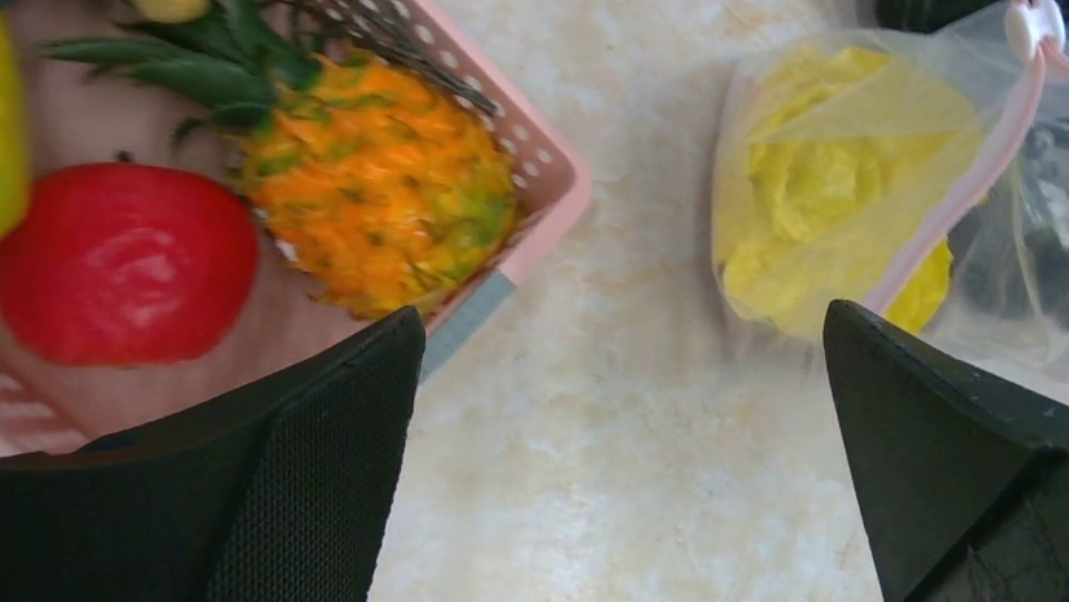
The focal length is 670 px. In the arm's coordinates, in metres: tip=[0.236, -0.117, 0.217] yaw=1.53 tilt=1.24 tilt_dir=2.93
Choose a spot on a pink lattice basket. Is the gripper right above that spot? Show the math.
Pink lattice basket: at (37, 405)
Where the gripper would land: (436, 394)
Error right in the picture ≈ -0.142 m
Error up in the picture ≈ -0.013 m
Picture right, in the arm's axes = (cos(yaw), sin(yaw)) = (cos(1.53), sin(1.53)) = (0.041, 0.999)
Picture up, in the arm's axes = (-sin(yaw), cos(yaw)) = (-0.999, 0.041)
Move = error right × picture right + error up × picture up = -0.142 × (0.041, 0.999) + (-0.013) × (-0.999, 0.041) = (0.007, -0.142) m
Target = tip + move = (0.236, -0.117) + (0.007, -0.142) = (0.243, -0.259) m
Length of the move = √(0.007² + (-0.142)²) = 0.142 m
Lined up (within 0.02 m)? 0.142 ≥ 0.02, so no
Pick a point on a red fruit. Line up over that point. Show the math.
Red fruit: at (128, 253)
Where the gripper would land: (436, 394)
Error right in the picture ≈ -0.119 m
Error up in the picture ≈ 0.033 m
Picture right, in the arm's axes = (cos(yaw), sin(yaw)) = (cos(1.53), sin(1.53)) = (0.041, 0.999)
Picture up, in the arm's axes = (-sin(yaw), cos(yaw)) = (-0.999, 0.041)
Move = error right × picture right + error up × picture up = -0.119 × (0.041, 0.999) + 0.033 × (-0.999, 0.041) = (-0.038, -0.118) m
Target = tip + move = (0.236, -0.117) + (-0.038, -0.118) = (0.198, -0.235) m
Length of the move = √((-0.038)² + (-0.118)²) = 0.124 m
Lined up before the move (within 0.02 m)? 0.124 ≥ 0.02, so no
